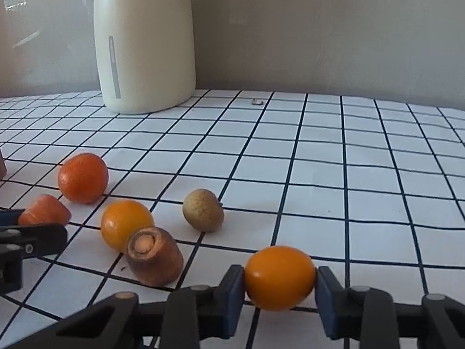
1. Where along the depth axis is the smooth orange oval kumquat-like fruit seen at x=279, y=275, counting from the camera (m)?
Around 0.134 metres.
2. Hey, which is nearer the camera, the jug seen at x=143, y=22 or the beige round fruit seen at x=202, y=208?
The beige round fruit.
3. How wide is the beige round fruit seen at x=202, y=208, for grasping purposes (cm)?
Around 2.5 centimetres.
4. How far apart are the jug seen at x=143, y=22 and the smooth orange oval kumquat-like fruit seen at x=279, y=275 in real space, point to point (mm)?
Around 357 millimetres.
